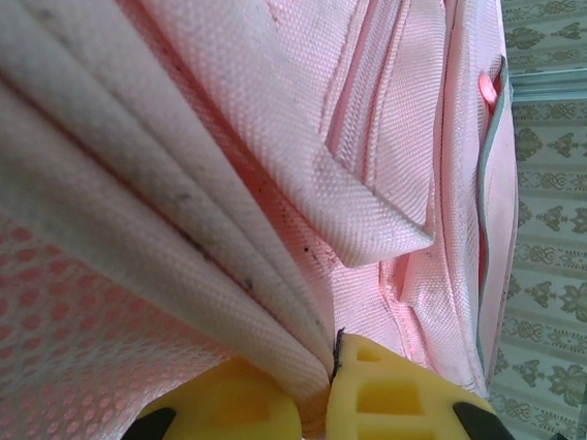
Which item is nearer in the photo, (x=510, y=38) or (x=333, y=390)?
(x=333, y=390)

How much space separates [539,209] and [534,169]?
0.08 meters

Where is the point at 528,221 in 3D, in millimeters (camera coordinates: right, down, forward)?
(442, 3, 739)

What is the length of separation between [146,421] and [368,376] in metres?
0.04

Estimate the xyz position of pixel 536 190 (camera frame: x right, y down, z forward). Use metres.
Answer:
(0.461, -0.056, 0.742)

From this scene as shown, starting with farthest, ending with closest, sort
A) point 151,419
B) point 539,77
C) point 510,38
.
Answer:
1. point 539,77
2. point 510,38
3. point 151,419

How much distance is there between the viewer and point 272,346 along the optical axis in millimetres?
78

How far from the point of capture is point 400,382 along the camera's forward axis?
7.1 cm

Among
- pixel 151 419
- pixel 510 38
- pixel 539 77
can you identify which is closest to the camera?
pixel 151 419

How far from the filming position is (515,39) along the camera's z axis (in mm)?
661

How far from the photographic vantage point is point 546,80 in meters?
0.74

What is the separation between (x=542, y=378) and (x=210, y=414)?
2.602ft

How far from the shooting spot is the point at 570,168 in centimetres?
71.5

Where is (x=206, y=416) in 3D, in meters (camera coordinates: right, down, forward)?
(-0.014, 0.031, 0.063)

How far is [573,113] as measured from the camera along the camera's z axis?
0.73 meters

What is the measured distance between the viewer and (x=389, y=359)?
79 mm

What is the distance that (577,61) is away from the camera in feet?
2.25

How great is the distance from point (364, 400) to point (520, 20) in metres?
0.72

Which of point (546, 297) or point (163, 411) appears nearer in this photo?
point (163, 411)

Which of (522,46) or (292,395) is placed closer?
(292,395)

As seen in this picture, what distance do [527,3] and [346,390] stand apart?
698mm

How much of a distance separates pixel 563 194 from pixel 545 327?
24.2cm

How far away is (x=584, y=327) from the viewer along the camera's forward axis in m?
0.66
